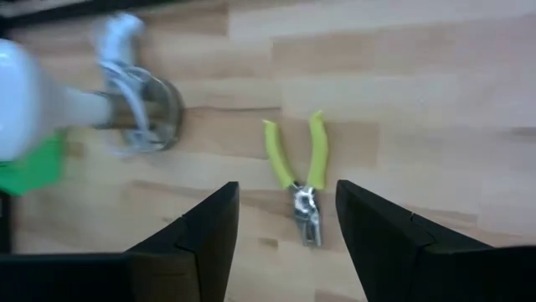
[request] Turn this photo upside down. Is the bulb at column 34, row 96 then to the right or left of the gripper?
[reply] right
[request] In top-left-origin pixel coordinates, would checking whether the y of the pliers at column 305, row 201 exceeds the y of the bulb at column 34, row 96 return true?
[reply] yes
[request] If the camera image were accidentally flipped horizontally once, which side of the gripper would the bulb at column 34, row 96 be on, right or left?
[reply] right
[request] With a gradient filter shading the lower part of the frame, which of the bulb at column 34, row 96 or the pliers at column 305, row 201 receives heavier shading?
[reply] the pliers
